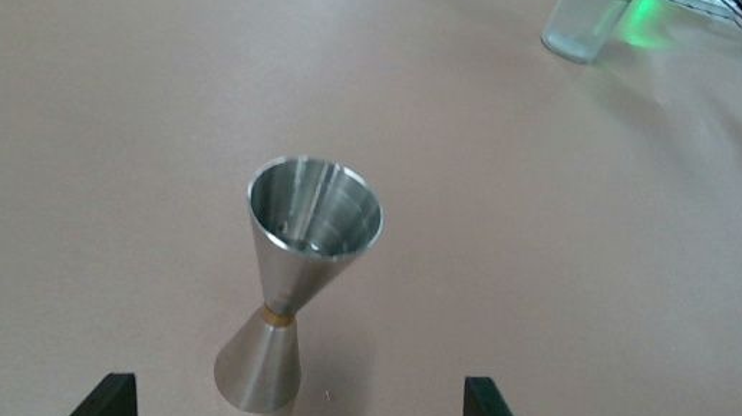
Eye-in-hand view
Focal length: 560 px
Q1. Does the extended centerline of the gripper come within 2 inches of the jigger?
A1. Yes.

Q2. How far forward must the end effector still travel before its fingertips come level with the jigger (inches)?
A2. Around 1.0 inches.

